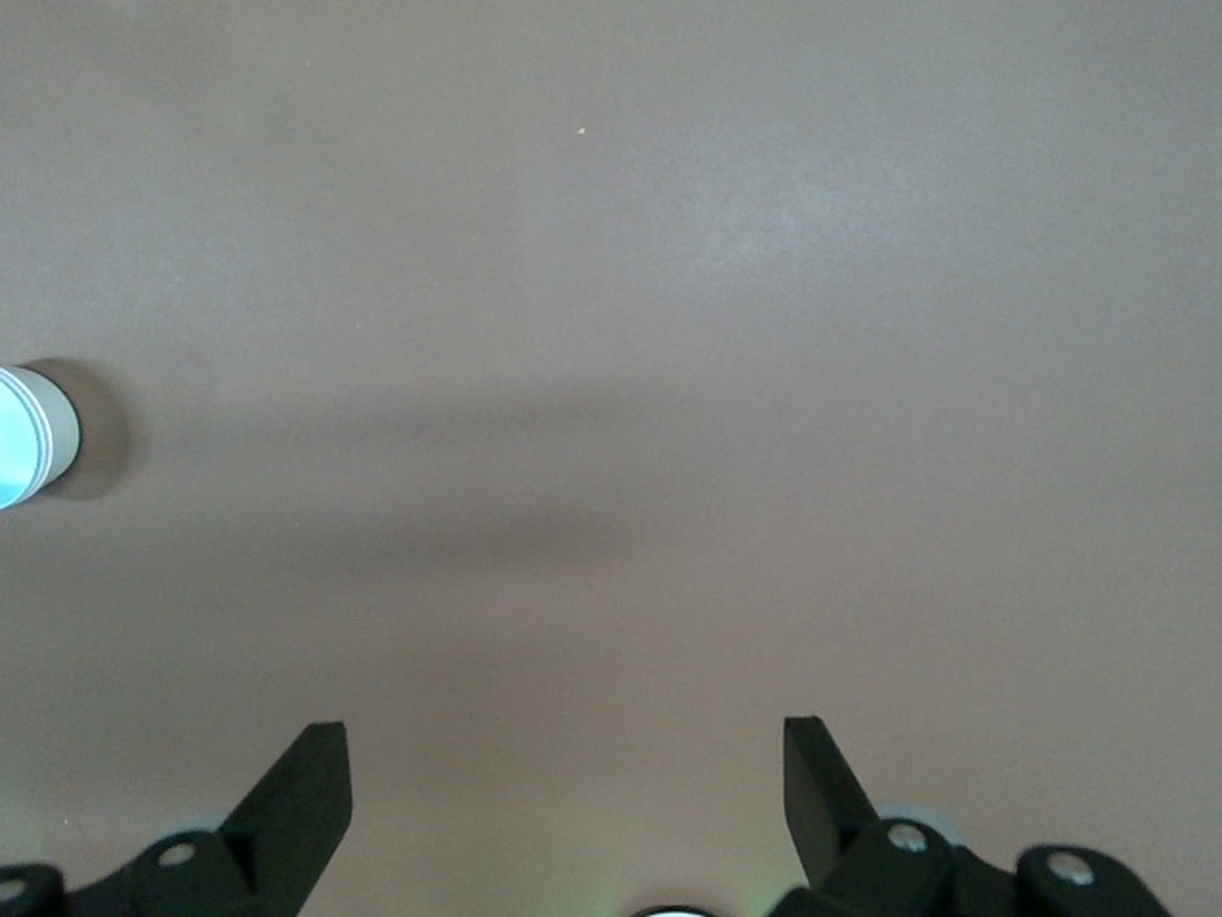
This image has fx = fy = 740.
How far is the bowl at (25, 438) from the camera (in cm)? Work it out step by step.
Physical span ≈ 8.9 cm
Edges: (41, 375), (41, 490)
Span in the image = 490 − 375 = 115 px
Distance from the camera = focal length × physical span / span in the image = 740 × 8.9 / 115 = 57.3 cm
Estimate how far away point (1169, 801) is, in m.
0.634
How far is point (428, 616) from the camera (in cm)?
63.9
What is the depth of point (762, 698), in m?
0.637
